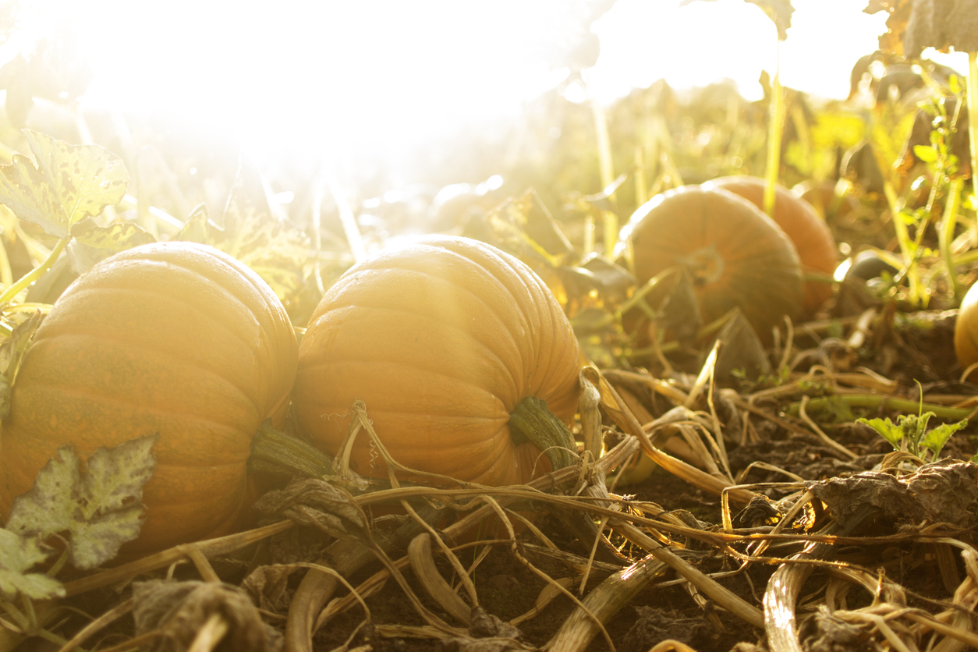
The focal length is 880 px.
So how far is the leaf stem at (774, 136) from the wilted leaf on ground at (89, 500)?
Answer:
51.5 inches
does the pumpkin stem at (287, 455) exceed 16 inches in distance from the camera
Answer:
Yes
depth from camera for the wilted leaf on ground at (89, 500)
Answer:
25.5 inches
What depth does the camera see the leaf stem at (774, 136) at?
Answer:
61.9 inches
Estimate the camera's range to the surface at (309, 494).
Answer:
27.7 inches
